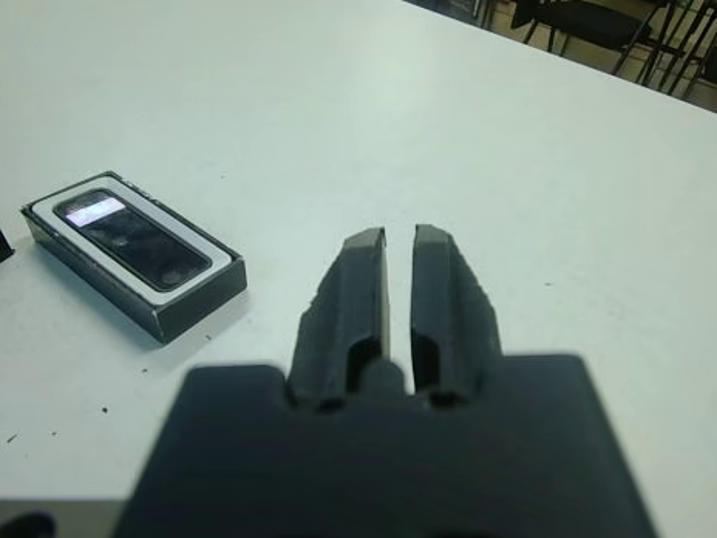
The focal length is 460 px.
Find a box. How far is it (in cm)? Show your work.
Location: (142, 229)
Edges: (99, 291), (166, 208)
Size in pixels = sqrt((166 - 99)^2 + (291 - 208)^2) = 107 px
Actual size ≈ 5.2 cm
Depth = focal length * actual size / size in pixels = 460 * 5.2 / 107 = 22.4 cm
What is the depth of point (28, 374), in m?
0.19
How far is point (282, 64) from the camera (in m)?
0.46
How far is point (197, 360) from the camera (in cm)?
20.5
